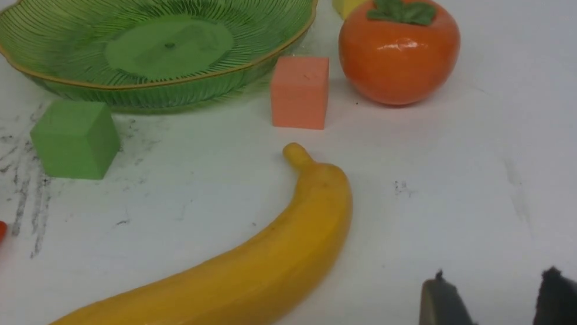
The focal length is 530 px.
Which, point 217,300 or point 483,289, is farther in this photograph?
point 483,289

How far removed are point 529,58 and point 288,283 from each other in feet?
0.940

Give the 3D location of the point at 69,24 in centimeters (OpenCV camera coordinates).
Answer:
(-18.7, -11.7, 46.2)

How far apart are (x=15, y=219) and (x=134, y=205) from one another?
6.7cm

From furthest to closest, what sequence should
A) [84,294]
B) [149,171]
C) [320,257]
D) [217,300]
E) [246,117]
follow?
1. [246,117]
2. [149,171]
3. [84,294]
4. [320,257]
5. [217,300]

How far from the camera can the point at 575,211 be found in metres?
0.290

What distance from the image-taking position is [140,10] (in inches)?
19.34

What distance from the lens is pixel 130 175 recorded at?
0.330m

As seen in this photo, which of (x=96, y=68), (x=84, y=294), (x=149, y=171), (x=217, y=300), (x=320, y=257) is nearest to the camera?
(x=217, y=300)

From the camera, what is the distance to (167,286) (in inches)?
8.86

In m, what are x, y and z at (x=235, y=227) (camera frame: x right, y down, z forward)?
(-0.029, 0.036, 0.293)

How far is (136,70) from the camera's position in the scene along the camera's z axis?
0.423 meters

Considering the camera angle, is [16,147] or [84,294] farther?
[16,147]

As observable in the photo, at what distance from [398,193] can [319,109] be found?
78 millimetres

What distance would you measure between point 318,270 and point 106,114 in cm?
17.4

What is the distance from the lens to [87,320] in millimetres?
216

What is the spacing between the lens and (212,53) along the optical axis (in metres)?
0.438

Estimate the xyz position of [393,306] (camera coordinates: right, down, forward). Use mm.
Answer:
(50, 68, 250)

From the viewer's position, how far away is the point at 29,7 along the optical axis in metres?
0.442

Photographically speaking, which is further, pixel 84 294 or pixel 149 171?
pixel 149 171

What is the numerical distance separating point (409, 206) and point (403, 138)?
6.1cm

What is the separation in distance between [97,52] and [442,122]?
282mm

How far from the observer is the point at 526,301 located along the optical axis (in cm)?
24.8
